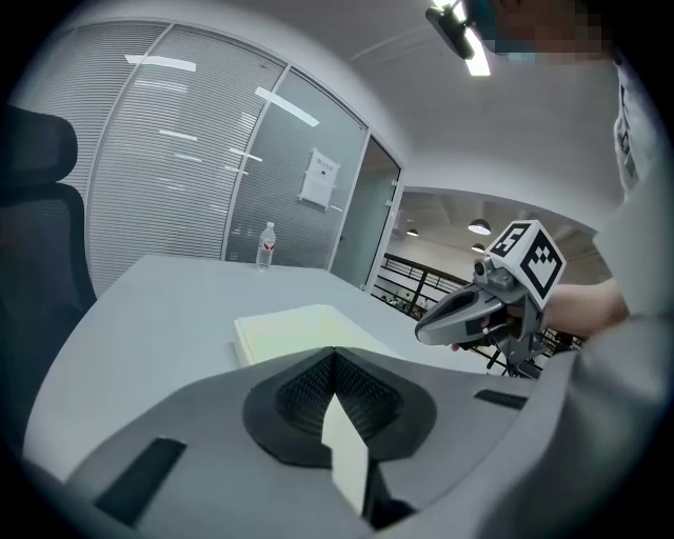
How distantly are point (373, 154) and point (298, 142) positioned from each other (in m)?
1.014

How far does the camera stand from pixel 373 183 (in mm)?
1841

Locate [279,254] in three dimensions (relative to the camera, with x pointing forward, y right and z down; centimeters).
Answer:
(126.5, -46.0, -14.7)

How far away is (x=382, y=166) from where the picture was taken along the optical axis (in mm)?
1805

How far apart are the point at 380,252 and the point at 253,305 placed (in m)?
1.987

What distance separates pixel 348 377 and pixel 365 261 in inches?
84.53

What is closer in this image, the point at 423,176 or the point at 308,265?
the point at 308,265

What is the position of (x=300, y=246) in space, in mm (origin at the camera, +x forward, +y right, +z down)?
(1365, -305, -222)

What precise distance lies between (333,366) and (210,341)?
0.851 ft

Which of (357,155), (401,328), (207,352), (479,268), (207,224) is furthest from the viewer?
(357,155)

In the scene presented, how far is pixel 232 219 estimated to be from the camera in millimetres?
939

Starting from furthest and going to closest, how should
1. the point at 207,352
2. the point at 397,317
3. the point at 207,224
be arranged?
the point at 207,224 → the point at 397,317 → the point at 207,352

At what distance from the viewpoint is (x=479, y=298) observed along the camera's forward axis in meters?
0.151

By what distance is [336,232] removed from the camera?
60.93 inches

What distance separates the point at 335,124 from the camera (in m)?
1.112

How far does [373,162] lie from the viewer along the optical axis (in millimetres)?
1690

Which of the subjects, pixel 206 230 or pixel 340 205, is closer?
pixel 206 230

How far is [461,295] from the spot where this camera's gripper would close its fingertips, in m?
0.182

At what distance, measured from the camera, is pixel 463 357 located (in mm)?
394

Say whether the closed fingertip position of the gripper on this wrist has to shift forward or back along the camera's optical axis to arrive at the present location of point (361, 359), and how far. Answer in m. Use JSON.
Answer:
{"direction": "back", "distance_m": 0.025}

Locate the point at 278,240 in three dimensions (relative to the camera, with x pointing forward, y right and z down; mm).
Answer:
(1219, -455, -253)

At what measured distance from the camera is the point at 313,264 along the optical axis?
59.86 inches

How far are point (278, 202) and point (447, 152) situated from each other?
222.6 centimetres

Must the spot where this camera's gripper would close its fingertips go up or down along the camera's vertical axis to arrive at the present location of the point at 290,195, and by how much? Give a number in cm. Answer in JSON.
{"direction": "up", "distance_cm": 65.2}

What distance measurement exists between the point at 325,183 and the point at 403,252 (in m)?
4.436

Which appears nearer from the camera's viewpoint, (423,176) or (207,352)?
(207,352)

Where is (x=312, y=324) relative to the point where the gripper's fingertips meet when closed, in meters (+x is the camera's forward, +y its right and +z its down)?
(0.221, -0.058, 0.060)
